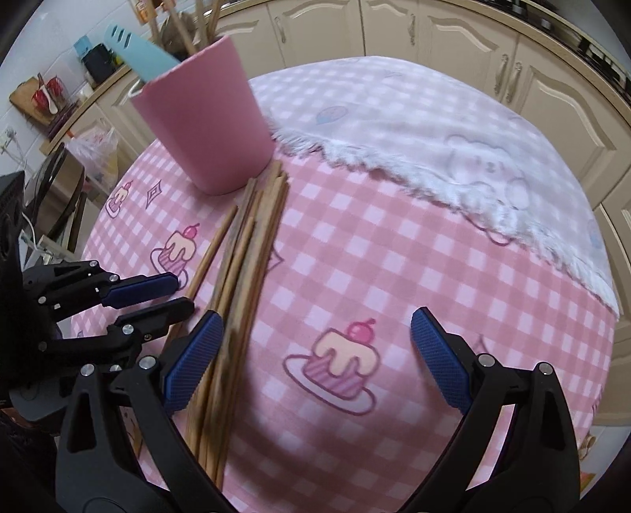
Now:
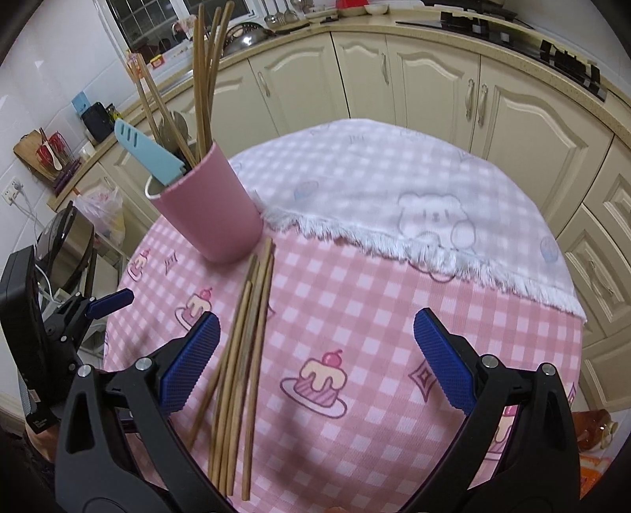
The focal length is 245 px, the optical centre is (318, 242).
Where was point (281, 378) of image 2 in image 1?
[285, 354]
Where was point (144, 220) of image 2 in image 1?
hidden
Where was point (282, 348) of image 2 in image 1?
[289, 311]
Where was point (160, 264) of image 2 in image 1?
[141, 196]
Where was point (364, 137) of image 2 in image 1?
[402, 73]
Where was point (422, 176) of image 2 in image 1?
[471, 122]
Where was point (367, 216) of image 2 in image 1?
[410, 151]
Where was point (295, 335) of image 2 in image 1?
[310, 293]
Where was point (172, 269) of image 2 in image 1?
[154, 202]
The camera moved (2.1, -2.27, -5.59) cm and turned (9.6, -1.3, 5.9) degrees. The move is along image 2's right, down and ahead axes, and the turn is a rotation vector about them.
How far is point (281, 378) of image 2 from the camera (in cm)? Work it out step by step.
In image 1: (285, 354)
Lens distortion: too large to triangulate
Estimated depth ≈ 17.0 cm
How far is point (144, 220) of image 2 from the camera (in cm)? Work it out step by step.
In image 1: hidden, so can't triangulate
Estimated depth ≈ 111.2 cm
